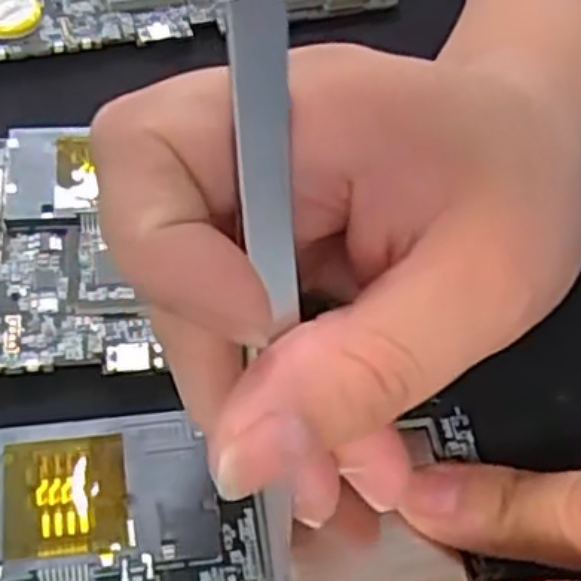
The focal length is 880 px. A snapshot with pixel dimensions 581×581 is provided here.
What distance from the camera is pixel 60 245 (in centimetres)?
22.5

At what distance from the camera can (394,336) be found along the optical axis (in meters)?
0.152

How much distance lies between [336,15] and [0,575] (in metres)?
0.202

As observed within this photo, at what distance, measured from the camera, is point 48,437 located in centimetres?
19.5

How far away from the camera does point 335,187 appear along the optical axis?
0.498 ft

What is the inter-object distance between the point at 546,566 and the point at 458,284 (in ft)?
0.216

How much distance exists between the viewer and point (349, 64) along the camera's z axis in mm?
153

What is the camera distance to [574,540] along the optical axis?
0.177 m

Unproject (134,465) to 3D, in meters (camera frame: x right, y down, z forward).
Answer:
(-0.034, 0.037, 0.195)

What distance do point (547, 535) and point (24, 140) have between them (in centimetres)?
16.2

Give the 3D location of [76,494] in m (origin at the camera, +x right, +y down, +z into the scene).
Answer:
(-0.045, 0.042, 0.190)

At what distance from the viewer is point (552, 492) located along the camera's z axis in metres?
0.184

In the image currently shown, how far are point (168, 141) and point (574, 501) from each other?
0.105 m

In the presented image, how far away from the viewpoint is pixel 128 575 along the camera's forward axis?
0.187 m

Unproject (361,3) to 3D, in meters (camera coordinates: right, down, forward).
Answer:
(0.024, -0.098, 0.296)

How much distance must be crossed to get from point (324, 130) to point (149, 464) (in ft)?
0.288

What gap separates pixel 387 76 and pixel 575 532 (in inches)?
3.65

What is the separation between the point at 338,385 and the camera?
0.485ft
